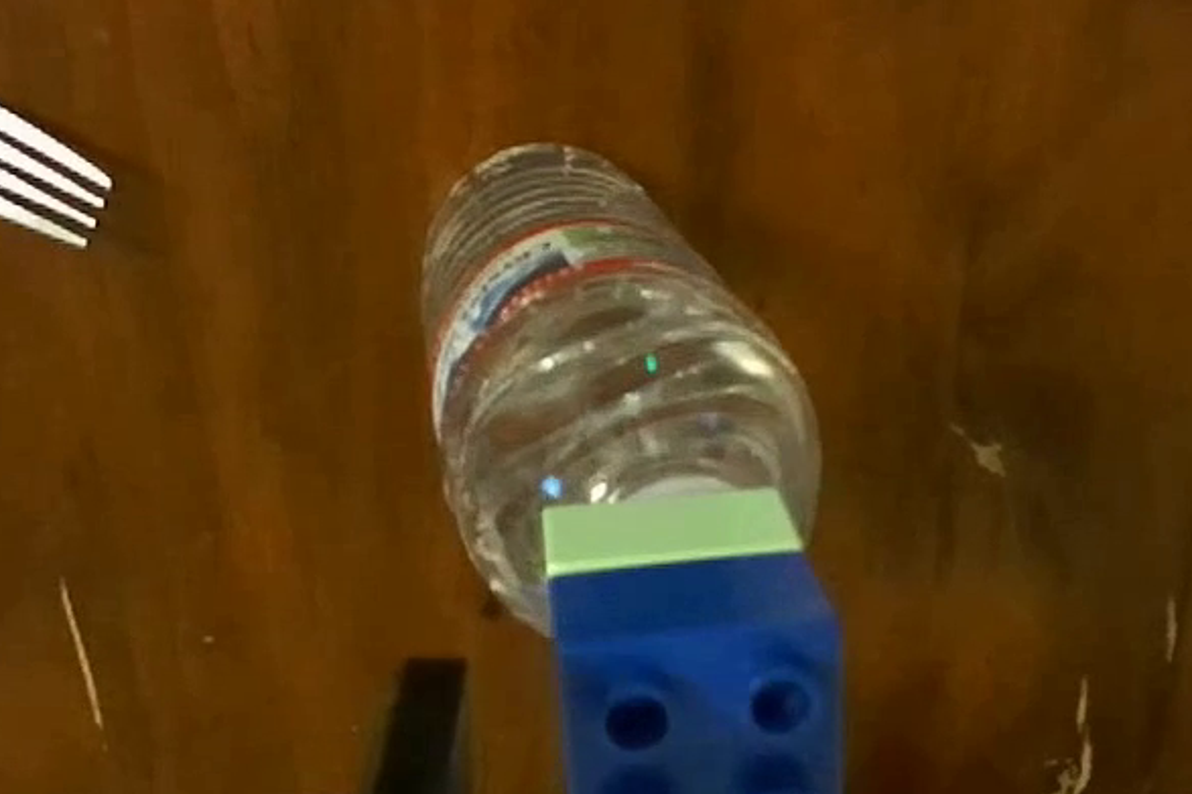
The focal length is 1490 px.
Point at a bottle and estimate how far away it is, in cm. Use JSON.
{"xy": [618, 388], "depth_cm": 22.3}
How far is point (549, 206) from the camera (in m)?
0.296
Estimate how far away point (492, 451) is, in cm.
23.2
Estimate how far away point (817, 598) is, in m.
0.169
